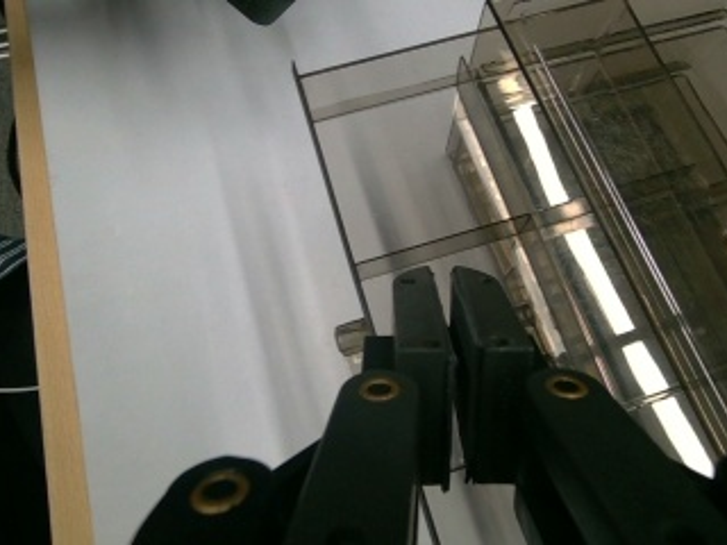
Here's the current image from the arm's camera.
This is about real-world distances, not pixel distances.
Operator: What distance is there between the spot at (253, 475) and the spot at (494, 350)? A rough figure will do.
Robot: ~4 cm
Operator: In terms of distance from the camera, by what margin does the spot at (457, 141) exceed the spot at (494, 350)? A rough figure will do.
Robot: ~18 cm
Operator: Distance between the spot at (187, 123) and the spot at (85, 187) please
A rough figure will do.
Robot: ~6 cm
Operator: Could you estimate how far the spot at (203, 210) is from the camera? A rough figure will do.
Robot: ~27 cm
